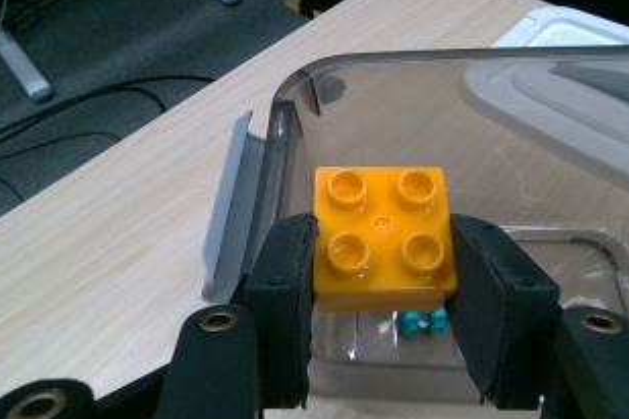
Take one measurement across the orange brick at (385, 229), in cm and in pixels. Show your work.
Physical size ≈ 3.6 cm
Edges: (385, 167), (385, 310)
Size in pixels = 310 - 167 = 143 px
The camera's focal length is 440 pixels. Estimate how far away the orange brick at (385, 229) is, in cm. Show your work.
Depth = focal length * physical size / size in pixels = 440 * 3.6 / 143 = 11.1 cm
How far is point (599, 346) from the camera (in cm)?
6.4
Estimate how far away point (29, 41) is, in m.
1.617
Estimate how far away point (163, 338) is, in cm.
28.0
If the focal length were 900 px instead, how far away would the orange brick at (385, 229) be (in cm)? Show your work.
Depth = focal length * physical size / size in pixels = 900 * 3.6 / 143 = 22.7 cm
